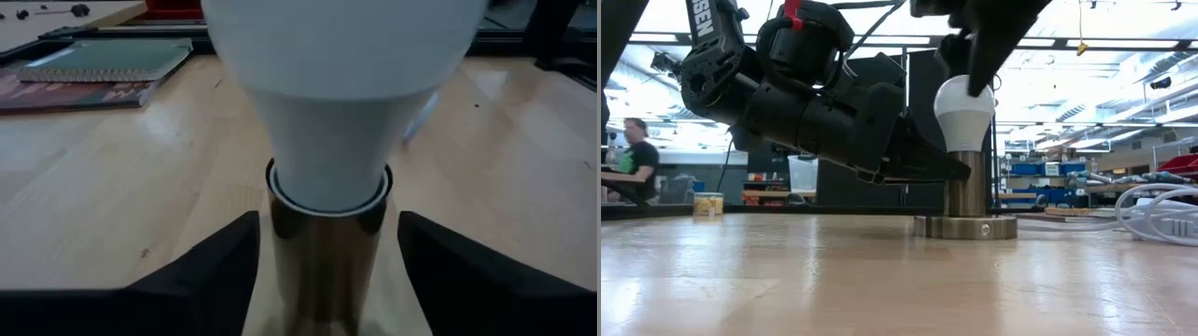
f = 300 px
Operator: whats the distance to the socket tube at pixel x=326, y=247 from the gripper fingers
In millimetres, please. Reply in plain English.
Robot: Distance from the fingertips to the socket tube at pixel x=326, y=247: 15 mm.
